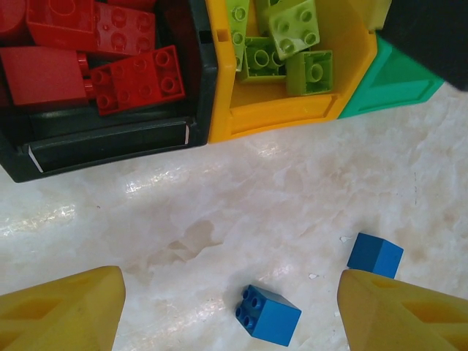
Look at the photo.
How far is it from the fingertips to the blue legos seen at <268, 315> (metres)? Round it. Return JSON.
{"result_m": 0.16}

